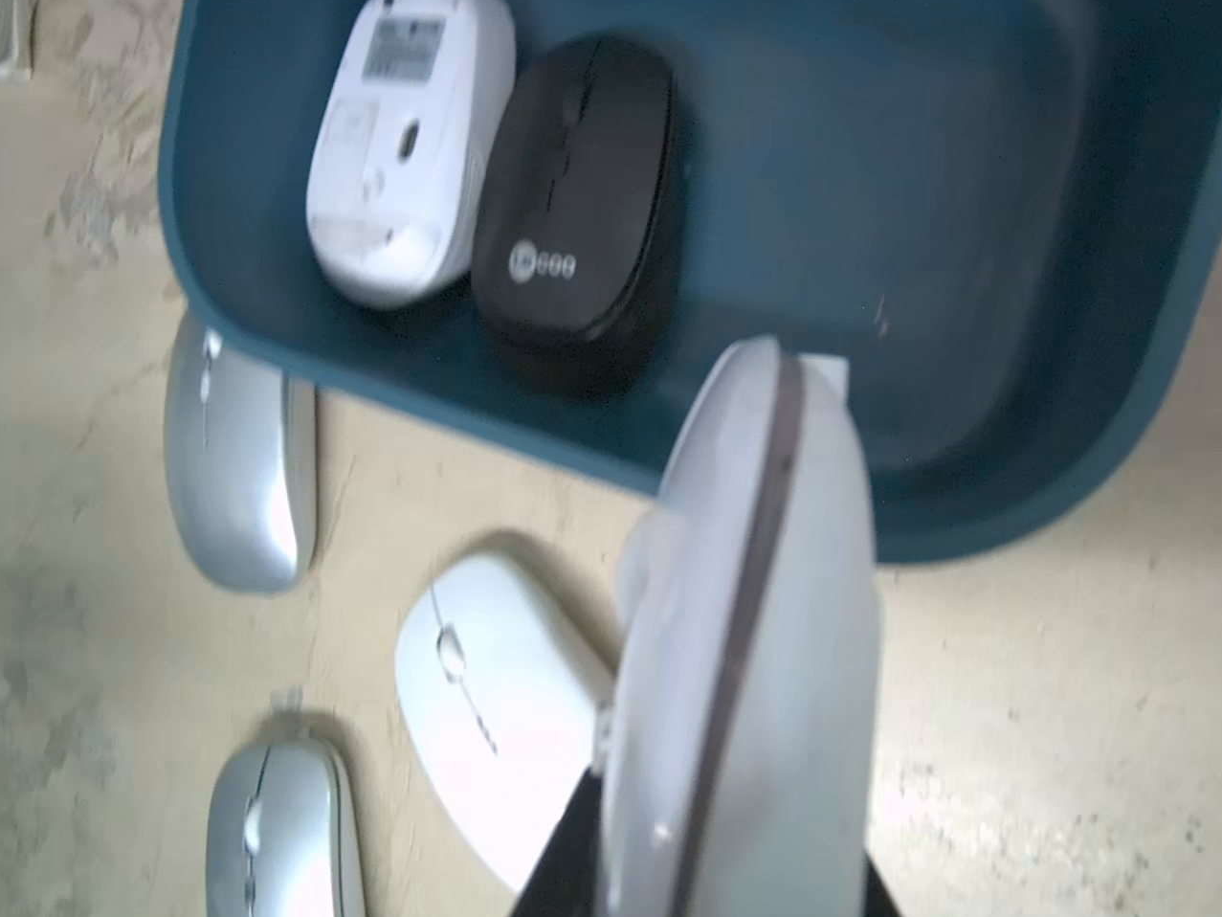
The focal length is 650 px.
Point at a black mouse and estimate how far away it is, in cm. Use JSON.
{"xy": [578, 234], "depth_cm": 17.9}
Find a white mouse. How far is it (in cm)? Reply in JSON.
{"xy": [501, 680], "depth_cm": 19.1}
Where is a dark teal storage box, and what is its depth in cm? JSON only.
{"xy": [974, 57], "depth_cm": 17.9}
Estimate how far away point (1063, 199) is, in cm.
17.2
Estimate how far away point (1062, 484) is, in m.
0.12
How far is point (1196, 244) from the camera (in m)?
0.11
